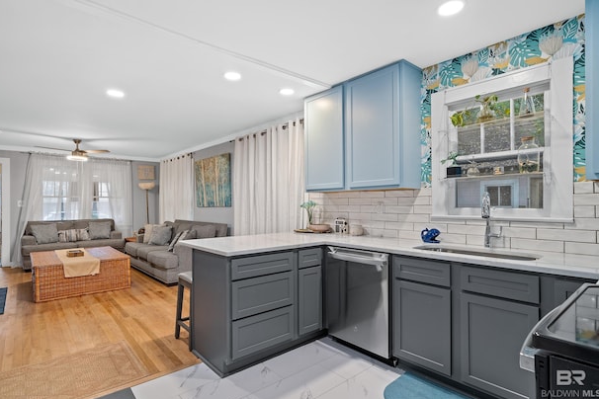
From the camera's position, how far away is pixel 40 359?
8.73ft

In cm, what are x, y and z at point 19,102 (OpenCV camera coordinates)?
(-311, -108, 371)

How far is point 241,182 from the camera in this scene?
5.13 metres

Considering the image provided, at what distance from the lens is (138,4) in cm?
196

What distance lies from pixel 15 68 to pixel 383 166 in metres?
3.24

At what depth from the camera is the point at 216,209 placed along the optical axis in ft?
19.9

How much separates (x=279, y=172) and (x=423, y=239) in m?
2.17

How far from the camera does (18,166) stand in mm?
6560

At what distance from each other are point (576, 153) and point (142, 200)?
8.27 m

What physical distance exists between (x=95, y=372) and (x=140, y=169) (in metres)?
6.37

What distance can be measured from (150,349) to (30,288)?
335 centimetres

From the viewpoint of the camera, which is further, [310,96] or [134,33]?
[310,96]

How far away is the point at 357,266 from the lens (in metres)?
2.60

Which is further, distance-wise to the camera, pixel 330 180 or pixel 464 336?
pixel 330 180

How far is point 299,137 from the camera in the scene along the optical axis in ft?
13.1

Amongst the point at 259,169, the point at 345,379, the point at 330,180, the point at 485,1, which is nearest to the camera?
the point at 485,1

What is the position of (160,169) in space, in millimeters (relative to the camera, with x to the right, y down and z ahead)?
(-3397, -737, 8085)

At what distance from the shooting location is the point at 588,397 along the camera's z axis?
743mm

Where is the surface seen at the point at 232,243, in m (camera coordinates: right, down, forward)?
(-0.55, 0.36, 2.70)

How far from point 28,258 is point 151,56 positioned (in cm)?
546

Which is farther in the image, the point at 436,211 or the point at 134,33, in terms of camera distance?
the point at 436,211

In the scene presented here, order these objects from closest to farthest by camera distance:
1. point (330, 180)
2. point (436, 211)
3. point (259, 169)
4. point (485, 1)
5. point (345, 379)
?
point (485, 1)
point (345, 379)
point (436, 211)
point (330, 180)
point (259, 169)

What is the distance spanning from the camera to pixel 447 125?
2748 millimetres
